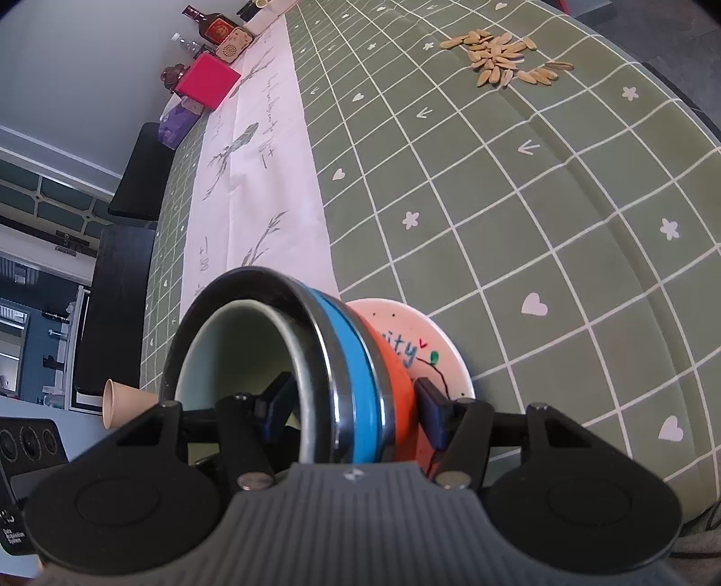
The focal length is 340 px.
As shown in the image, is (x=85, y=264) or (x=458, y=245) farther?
(x=85, y=264)

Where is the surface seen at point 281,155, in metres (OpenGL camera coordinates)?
(-0.090, 0.180, -0.379)

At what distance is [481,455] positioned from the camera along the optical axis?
0.065 m

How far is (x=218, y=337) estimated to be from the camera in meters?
0.134

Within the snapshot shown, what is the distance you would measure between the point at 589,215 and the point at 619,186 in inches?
1.17

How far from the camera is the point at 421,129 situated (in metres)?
0.251

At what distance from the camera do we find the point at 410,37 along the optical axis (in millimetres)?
297

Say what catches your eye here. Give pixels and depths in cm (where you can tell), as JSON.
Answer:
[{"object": "red box", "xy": [207, 79], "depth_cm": 62.4}, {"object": "green checked cloth", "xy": [541, 203], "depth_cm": 17.6}, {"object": "paper cup", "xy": [122, 401], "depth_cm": 36.9}, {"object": "orange bowl", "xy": [392, 365]}, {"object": "pale green bowl", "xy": [235, 343], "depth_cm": 13.9}, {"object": "blue band", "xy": [351, 360]}]

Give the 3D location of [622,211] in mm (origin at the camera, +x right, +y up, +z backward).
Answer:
(151, 52, -141)

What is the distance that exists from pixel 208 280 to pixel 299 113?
250 mm

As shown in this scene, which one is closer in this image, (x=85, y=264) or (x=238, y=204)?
(x=238, y=204)

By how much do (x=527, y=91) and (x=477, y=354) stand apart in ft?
0.654

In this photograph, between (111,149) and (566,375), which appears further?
(111,149)

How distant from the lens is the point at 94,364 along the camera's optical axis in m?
0.496

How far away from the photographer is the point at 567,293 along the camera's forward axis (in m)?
0.157

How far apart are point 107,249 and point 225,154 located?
0.396 metres

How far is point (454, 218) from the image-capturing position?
213 mm

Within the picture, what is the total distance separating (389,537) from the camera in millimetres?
43
